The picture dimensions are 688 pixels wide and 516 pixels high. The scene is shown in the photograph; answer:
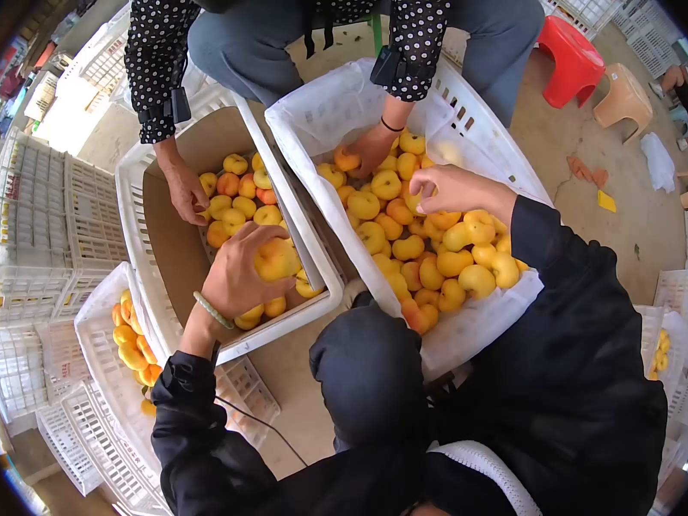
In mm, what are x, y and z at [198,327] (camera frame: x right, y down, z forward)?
(-154, 71, 240)

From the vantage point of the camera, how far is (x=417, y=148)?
1.895ft

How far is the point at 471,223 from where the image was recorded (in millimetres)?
458

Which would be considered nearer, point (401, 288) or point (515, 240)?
point (515, 240)

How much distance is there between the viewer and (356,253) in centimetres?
36.6

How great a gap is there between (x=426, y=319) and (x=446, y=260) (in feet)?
0.451

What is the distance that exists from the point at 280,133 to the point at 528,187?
42.9 centimetres

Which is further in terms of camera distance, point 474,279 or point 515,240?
point 474,279

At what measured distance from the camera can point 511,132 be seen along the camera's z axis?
66.4 cm

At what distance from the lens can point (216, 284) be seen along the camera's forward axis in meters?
0.255

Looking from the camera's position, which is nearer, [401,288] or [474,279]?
[474,279]

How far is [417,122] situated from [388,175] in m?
0.188

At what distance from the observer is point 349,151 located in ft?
1.816

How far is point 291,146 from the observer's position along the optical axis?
376 mm

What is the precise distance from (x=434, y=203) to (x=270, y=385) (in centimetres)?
64.4

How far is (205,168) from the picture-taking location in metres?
0.675

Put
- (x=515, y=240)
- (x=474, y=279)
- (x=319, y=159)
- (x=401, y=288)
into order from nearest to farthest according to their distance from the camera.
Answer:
(x=515, y=240), (x=474, y=279), (x=401, y=288), (x=319, y=159)

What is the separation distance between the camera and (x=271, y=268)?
293 millimetres

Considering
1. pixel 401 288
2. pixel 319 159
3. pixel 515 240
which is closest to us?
pixel 515 240

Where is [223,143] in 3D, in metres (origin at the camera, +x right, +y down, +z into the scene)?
(-0.352, -0.335, 0.660)

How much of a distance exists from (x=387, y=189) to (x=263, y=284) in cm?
41.3

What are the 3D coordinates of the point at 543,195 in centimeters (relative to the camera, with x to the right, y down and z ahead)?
(33.6, -11.0, 34.2)

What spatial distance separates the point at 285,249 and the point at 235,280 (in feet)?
0.237
